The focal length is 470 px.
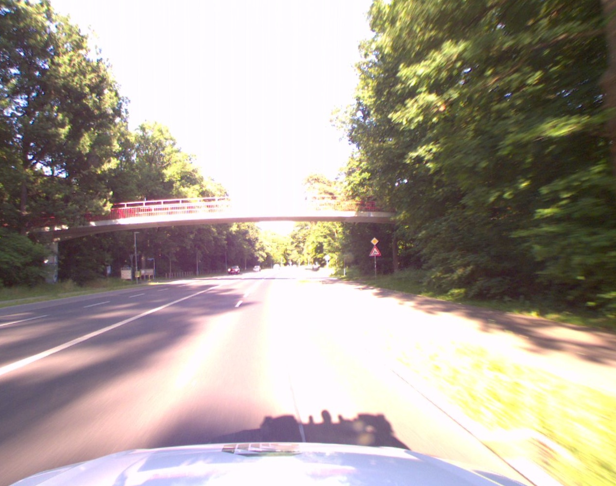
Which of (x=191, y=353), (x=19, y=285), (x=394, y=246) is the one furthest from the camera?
(x=394, y=246)

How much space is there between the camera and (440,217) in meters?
21.2

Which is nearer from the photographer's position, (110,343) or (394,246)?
(110,343)

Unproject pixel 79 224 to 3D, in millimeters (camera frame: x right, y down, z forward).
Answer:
(-16872, -1364, 32950)

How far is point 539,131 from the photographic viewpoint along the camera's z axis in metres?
10.1

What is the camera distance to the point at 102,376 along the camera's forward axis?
20.7 ft

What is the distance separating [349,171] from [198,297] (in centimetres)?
3254

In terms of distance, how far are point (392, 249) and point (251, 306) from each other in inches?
1212

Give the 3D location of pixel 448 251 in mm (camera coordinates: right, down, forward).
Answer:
(5566, 382, 20008)

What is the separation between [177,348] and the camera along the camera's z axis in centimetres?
872

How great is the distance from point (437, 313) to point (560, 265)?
3.94 m

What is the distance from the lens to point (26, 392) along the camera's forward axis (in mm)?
5480

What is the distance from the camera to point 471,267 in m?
17.6

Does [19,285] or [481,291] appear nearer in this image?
[481,291]

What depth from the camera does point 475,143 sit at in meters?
12.9

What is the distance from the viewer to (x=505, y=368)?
6561 millimetres

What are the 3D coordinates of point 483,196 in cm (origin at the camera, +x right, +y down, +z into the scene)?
(454, -120, 1321)

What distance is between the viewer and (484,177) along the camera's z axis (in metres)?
14.2

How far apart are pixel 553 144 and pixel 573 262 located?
2847 mm

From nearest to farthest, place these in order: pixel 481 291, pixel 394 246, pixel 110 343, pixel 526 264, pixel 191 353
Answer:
pixel 191 353 → pixel 110 343 → pixel 526 264 → pixel 481 291 → pixel 394 246

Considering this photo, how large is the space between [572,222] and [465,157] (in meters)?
2.84

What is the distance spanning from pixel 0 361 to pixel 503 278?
48.9 ft

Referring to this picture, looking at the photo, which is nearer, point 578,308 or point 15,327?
point 15,327
